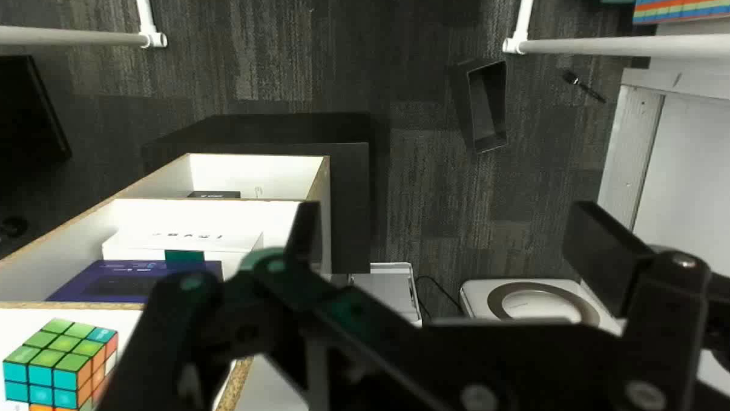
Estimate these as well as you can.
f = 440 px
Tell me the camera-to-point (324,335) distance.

8.8 cm

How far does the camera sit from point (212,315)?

10.1 cm

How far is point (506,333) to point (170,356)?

6.6 cm

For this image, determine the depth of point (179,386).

8.0 cm

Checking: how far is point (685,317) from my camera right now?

8.4 cm

